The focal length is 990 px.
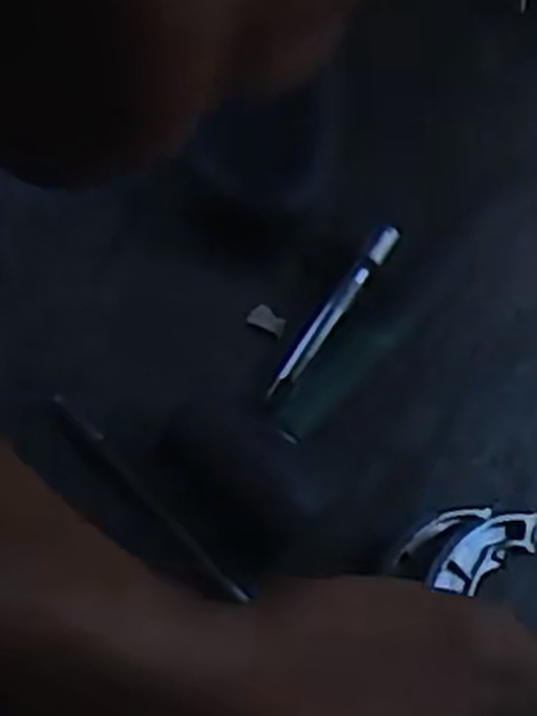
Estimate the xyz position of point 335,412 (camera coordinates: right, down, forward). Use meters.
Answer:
(0.036, 0.029, 0.528)

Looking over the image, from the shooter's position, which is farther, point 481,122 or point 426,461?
point 481,122

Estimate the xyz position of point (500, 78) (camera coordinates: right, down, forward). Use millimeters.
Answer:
(148, -179, 616)

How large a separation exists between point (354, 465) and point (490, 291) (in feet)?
0.449

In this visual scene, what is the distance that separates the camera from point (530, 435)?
54.2 cm

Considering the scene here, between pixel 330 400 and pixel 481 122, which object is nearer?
pixel 330 400

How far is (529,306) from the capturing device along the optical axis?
1.876 ft

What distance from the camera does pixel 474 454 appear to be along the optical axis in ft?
1.766

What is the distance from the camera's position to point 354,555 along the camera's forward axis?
503mm

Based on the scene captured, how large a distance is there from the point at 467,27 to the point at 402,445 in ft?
0.902

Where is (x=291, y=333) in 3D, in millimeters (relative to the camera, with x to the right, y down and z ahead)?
(13, -14, 560)

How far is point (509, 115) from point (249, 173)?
0.565 ft

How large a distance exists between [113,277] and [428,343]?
0.624ft

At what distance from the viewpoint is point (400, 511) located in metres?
0.521

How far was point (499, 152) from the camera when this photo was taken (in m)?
0.604

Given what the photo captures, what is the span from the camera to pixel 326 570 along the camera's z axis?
49.3 centimetres

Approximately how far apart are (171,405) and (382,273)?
14.0cm

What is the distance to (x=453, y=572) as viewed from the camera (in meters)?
0.477

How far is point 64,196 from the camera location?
2.042ft

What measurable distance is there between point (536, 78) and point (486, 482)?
0.268m
